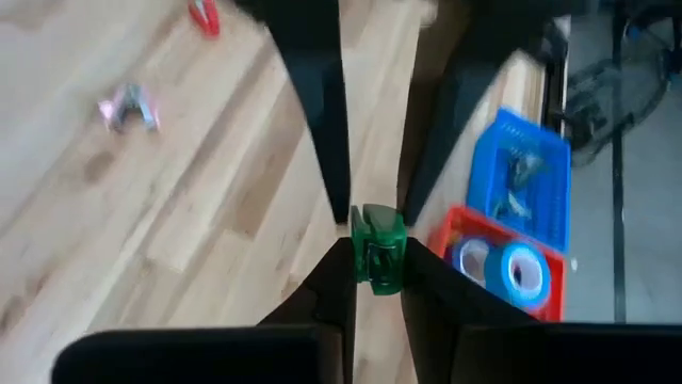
Tell me the distance between the camera and the red basket near x=458, y=226.
(a) 68 cm
(b) 125 cm
(c) 37 cm
(d) 20 cm
Answer: c
camera to pixel x=445, y=109 distance pls
(a) 5 cm
(b) 10 cm
Answer: b
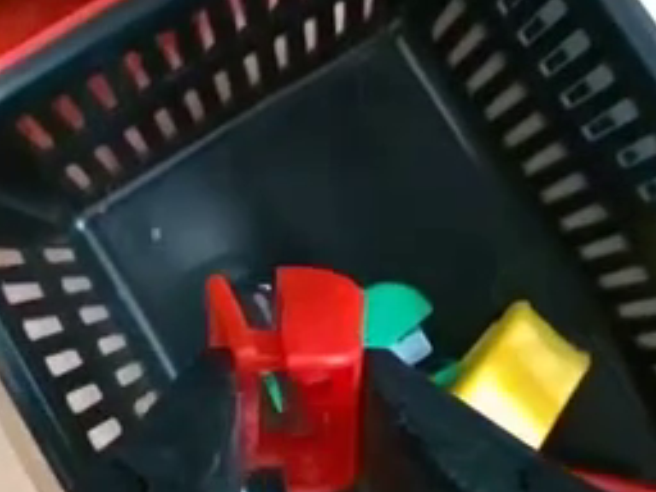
Tell me the distance between the camera and the red stapler near x=288, y=385.
(a) 18 cm
(b) 5 cm
(c) 10 cm
Answer: c
camera to pixel x=357, y=254 distance pls
(a) 18 cm
(b) 8 cm
(c) 12 cm
Answer: a
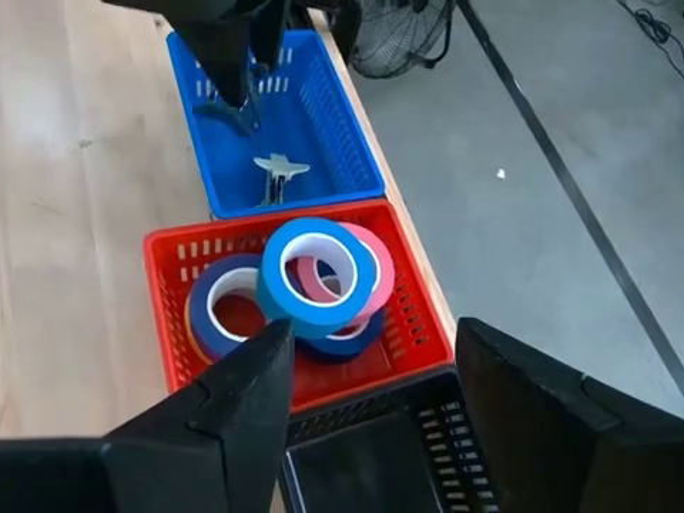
Tell me the distance between the camera and pixel x=549, y=399.
(a) 4 cm
(b) 7 cm
Answer: b
camera to the black basket near x=415, y=426 distance pls
(a) 45 cm
(b) 29 cm
Answer: b
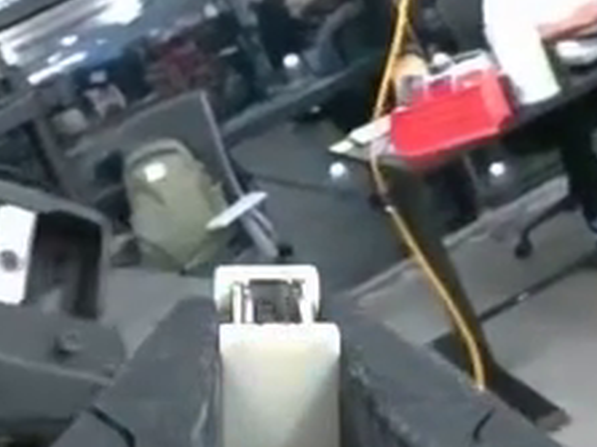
Tell me the distance between the camera and pixel x=534, y=76.
(a) 240 cm
(b) 131 cm
Answer: a
camera to the pale stapler remover near x=263, y=402 distance pls
(a) 19 cm
(b) 4 cm
(c) 9 cm
(d) 39 cm
Answer: c
